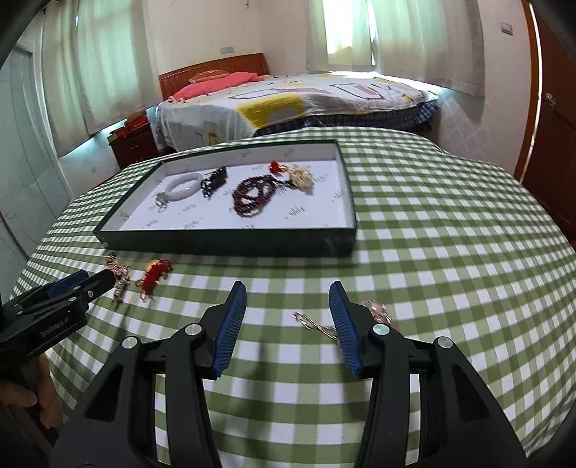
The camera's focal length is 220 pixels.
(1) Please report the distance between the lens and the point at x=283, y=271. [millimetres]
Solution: 189 mm
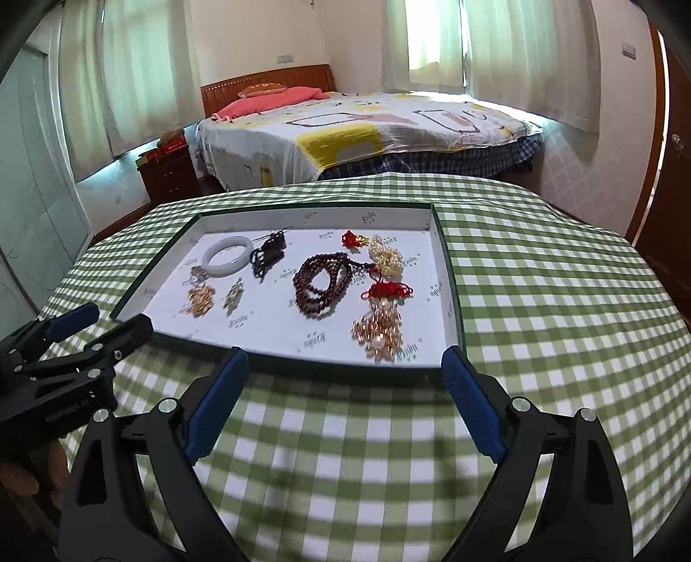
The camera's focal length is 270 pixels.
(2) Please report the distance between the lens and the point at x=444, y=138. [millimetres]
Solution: 714 mm
